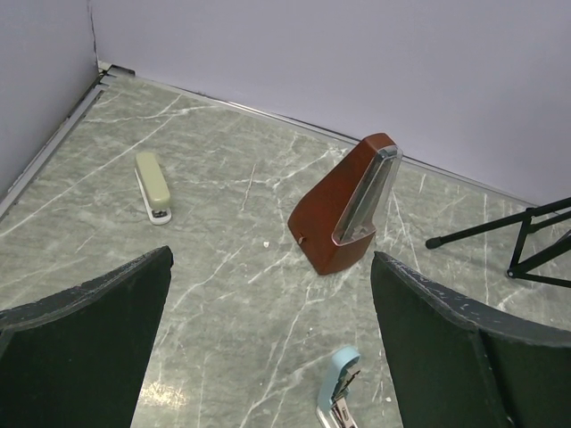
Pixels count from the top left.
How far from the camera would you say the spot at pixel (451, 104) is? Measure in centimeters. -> It's roughly 64.7 centimeters from the lens.
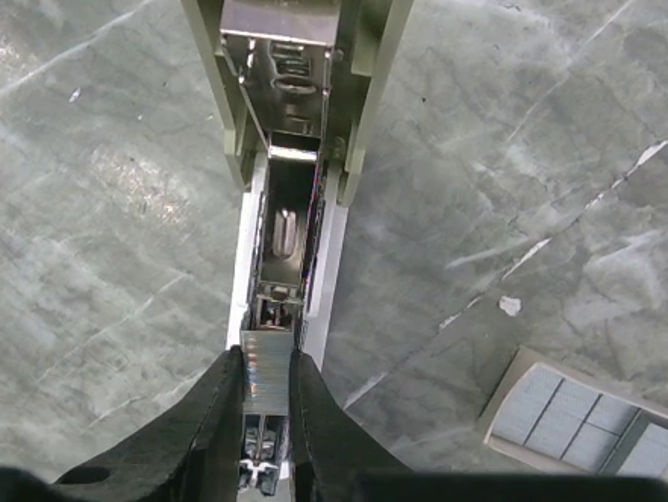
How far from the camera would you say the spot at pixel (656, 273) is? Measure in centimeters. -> It's roughly 18.2 centimeters from the lens.
